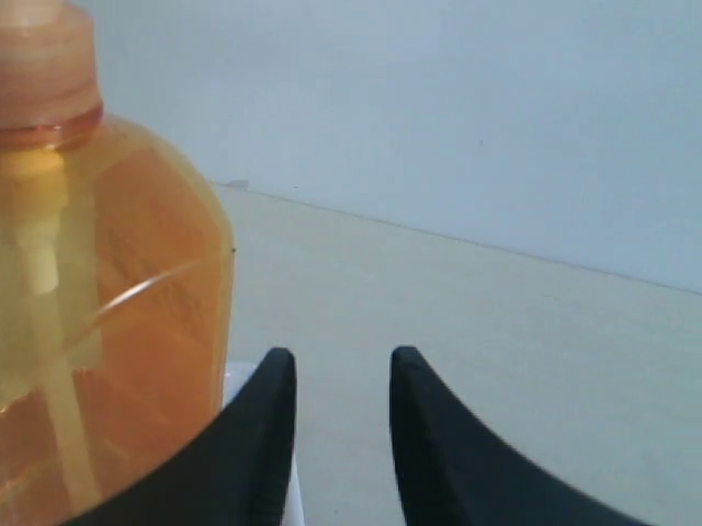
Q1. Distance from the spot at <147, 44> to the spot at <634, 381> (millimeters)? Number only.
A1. 467

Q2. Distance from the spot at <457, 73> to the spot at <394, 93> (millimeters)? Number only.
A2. 53

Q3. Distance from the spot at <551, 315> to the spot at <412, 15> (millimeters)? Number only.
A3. 261

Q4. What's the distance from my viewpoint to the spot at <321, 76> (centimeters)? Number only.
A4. 44.9

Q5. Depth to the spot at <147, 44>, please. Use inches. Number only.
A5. 18.1

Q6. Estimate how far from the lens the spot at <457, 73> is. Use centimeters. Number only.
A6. 42.9

